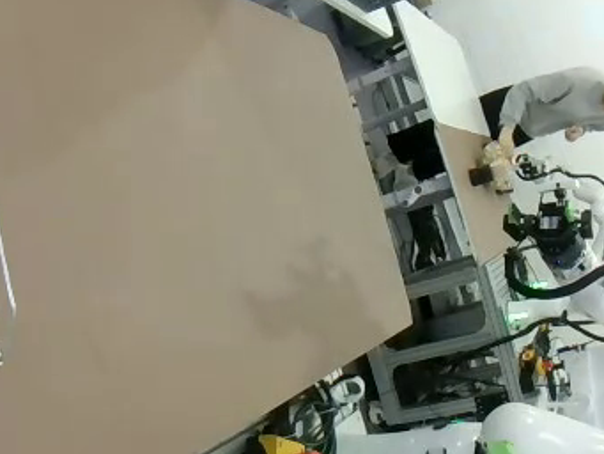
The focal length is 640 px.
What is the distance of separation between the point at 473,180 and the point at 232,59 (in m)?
2.158

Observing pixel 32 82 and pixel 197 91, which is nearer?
pixel 32 82

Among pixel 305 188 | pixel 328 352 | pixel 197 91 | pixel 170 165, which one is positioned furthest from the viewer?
pixel 305 188

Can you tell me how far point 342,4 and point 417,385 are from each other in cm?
203.1

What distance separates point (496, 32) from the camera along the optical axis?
13.061ft

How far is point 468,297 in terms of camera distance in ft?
10.033

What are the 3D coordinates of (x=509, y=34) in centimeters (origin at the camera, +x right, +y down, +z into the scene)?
(135.2, -127.8, 394.4)

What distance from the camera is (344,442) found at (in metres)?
1.062

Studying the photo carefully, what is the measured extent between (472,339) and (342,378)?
1.565 meters

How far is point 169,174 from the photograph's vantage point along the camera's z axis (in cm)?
70.4

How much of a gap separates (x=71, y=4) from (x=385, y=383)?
8.793ft

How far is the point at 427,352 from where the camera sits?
9.128 feet

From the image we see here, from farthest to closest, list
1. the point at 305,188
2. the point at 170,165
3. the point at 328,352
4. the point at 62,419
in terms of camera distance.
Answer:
the point at 305,188, the point at 328,352, the point at 170,165, the point at 62,419

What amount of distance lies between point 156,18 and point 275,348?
442 mm

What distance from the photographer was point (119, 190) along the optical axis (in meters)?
0.627

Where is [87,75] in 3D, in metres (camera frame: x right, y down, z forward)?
(-0.220, -0.160, 0.628)

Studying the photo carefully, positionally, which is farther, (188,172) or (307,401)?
(307,401)

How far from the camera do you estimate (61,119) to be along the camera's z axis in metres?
0.580

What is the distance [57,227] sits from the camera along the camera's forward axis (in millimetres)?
543

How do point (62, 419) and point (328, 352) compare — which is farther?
point (328, 352)

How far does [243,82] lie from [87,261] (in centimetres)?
44.2

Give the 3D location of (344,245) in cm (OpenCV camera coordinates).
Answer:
(7.0, 3.0, 104.3)

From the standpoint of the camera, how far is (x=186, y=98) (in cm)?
77.6
